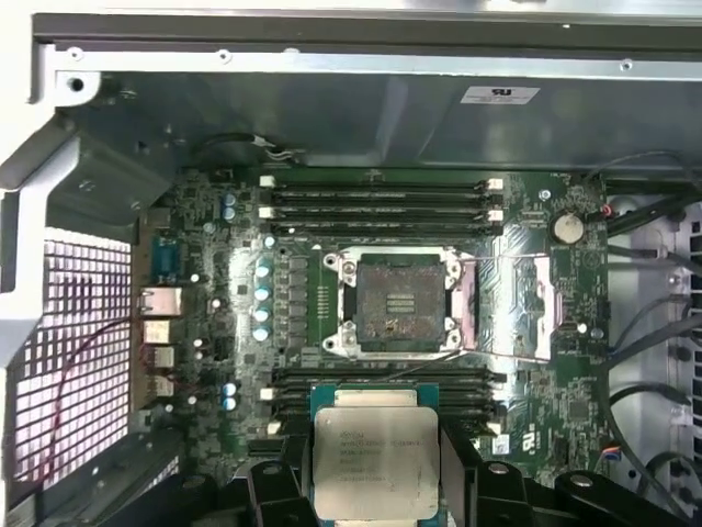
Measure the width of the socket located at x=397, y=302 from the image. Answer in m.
0.090 m

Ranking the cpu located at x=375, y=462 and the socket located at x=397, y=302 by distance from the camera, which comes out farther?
The socket

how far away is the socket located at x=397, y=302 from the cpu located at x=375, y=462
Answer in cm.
15.1 cm

